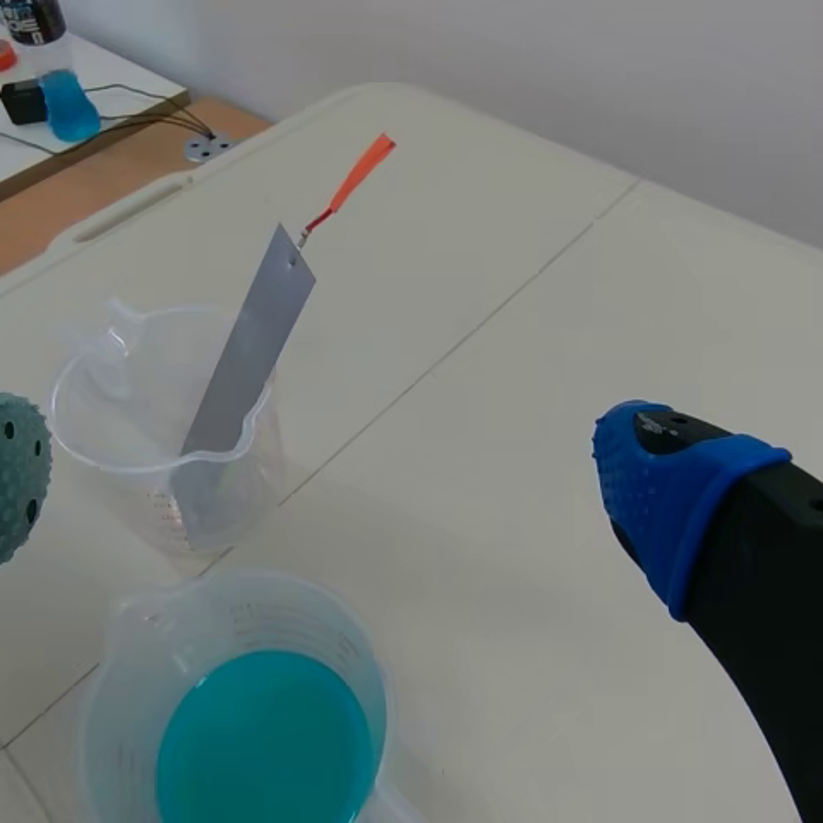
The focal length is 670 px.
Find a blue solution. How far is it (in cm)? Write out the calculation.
Location: (71, 112)
Edges: (47, 111), (88, 100)
Apparent size = √((88 - 47)² + (111 - 100)²) = 42 px
Actual size ≈ 5.9 cm
Distance from the camera = focal length × actual size / apparent size = 670 × 5.9 / 42 = 94.1 cm
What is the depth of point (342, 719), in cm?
25.6
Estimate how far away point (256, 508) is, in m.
0.339
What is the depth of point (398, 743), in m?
0.274
